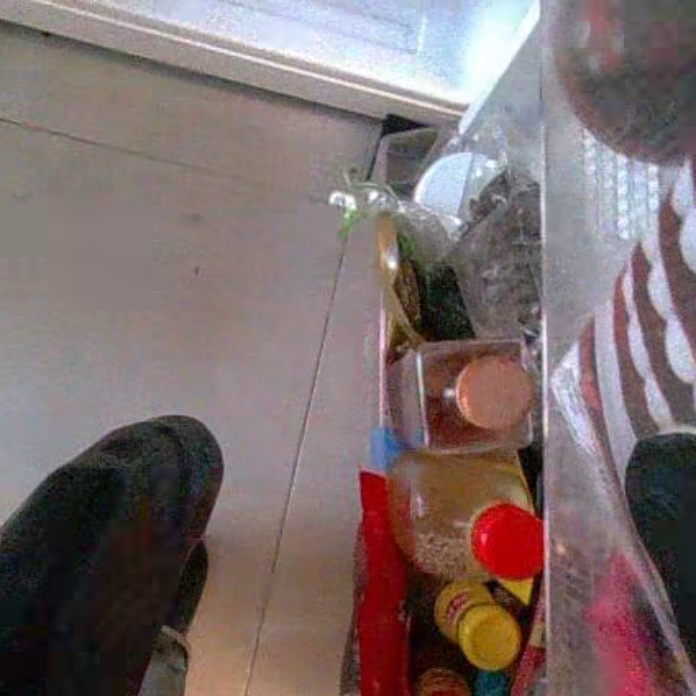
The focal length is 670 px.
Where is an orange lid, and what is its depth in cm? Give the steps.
Pixel: (506, 532)
Endpoints: (507, 503), (507, 578)
Apparent span = 578 − 503 = 75 px
True span ≈ 3.9 cm
Depth = focal length × true span / apparent span = 670 × 3.9 / 75 = 34.8 cm
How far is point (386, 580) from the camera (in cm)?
40.1
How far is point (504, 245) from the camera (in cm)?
42.7
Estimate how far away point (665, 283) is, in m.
0.129
